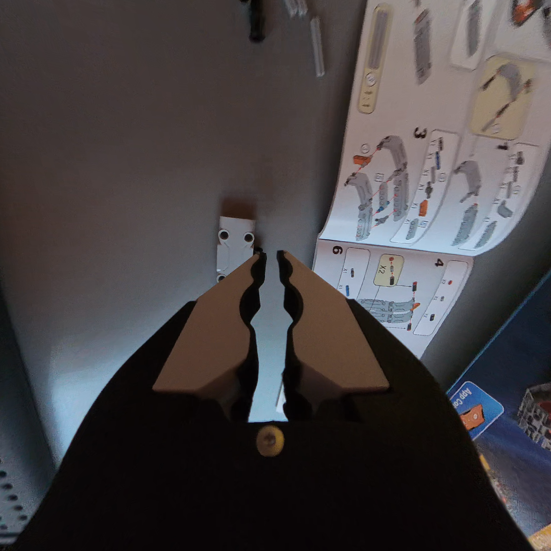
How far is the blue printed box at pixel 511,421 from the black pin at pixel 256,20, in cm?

29.8cm.

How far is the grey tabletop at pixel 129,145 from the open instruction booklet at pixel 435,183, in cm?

18.1cm.

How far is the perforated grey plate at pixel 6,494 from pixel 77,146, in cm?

33.7cm.

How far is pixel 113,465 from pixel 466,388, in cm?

24.6cm.

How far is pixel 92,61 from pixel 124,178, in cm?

5.4cm.

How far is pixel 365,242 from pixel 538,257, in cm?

14.5cm.

